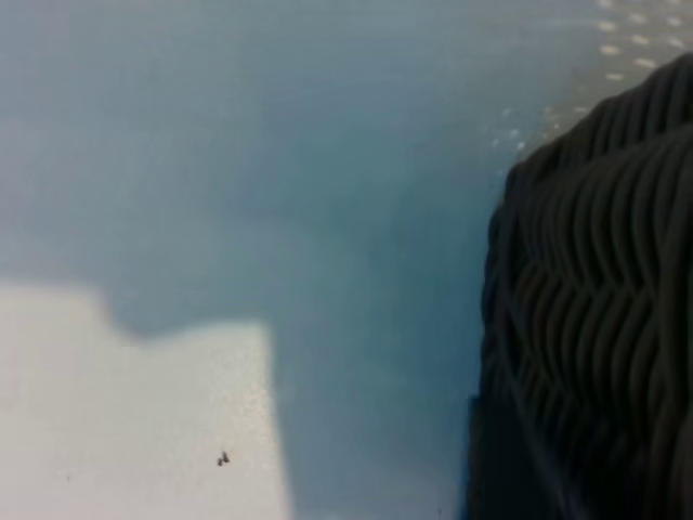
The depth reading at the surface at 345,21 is eleven centimetres.
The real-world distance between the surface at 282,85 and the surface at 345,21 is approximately two centimetres.
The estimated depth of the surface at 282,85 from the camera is eleven centimetres.
